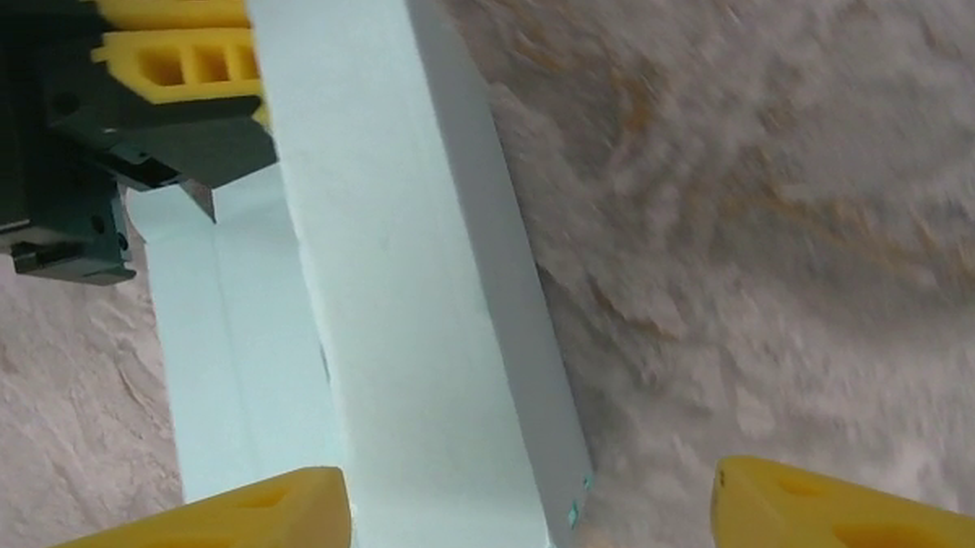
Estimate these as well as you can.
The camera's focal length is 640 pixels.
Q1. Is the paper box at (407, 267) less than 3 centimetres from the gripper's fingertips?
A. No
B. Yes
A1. A.

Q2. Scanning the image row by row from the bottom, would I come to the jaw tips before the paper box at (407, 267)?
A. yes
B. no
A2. A.

